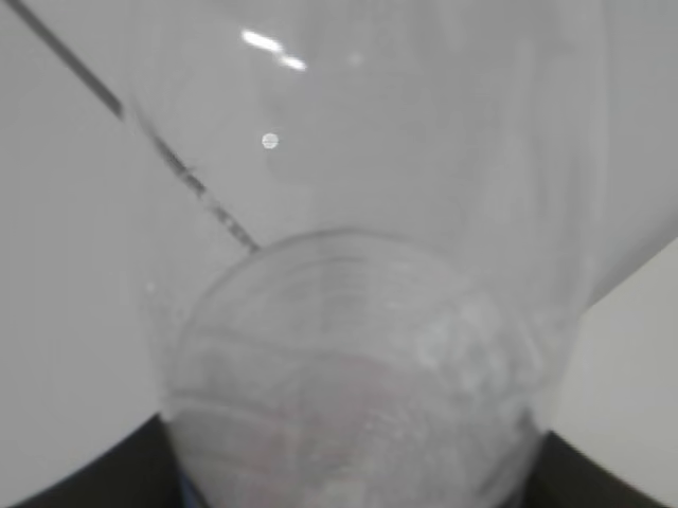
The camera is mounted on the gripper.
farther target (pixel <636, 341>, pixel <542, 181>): pixel <542, 181>
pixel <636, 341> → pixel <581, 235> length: 3.7 in
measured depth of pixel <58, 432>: 13.3 in
